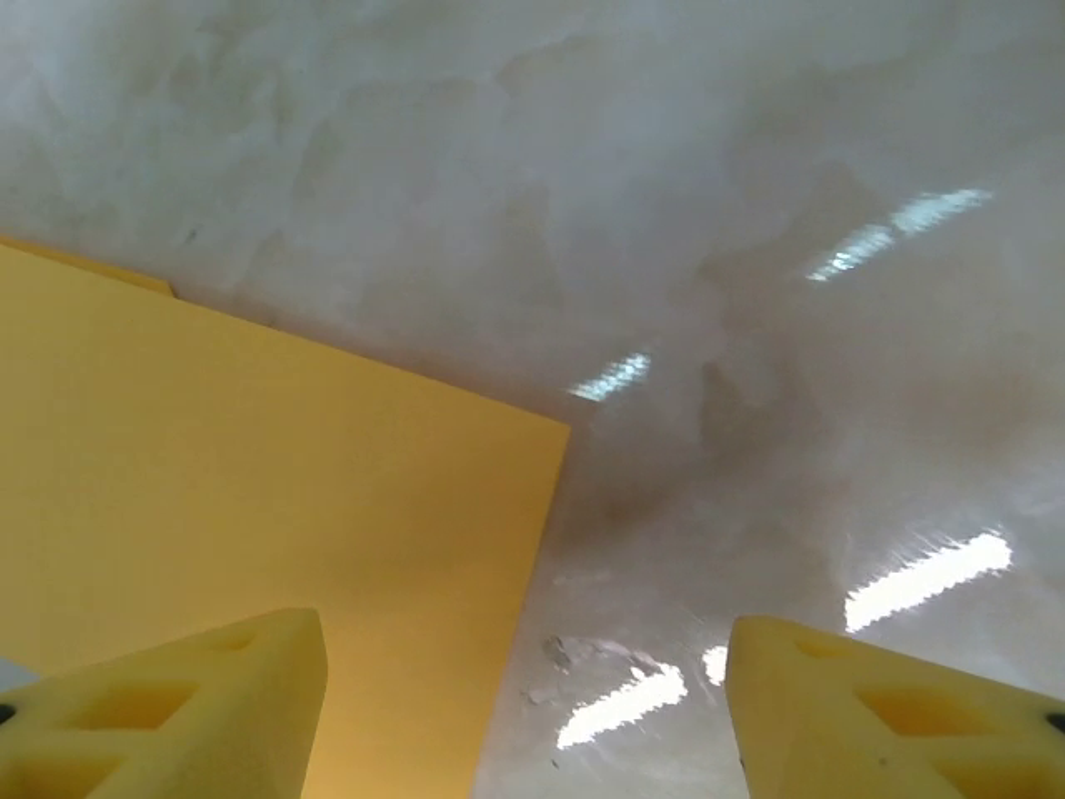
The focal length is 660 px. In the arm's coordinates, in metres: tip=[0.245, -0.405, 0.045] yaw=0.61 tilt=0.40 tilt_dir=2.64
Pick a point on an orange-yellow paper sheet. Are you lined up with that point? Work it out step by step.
Orange-yellow paper sheet: pixel (208, 466)
Spot straight below the gripper: (559, 567)
Gap right in the image ≈ -0.070 m
Gap up in the image ≈ 0.018 m
Image right, in the arm's axes = (cos(yaw), sin(yaw)) = (cos(0.61), sin(0.61)) = (0.820, 0.573)
Image up, in the arm's axes = (-sin(yaw), cos(yaw)) = (-0.573, 0.820)
Move = gap right * image right + gap up * image up = -0.070 * (0.820, 0.573) + 0.018 * (-0.573, 0.820) = (-0.068, -0.025) m
New position = tip + move = (0.245, -0.405) + (-0.068, -0.025) = (0.177, -0.430) m
Length of the move = sqrt((-0.068)^2 + (-0.025)^2) = 0.072 m
Lined up (within 0.02 m)? 0.072 >= 0.02, so no
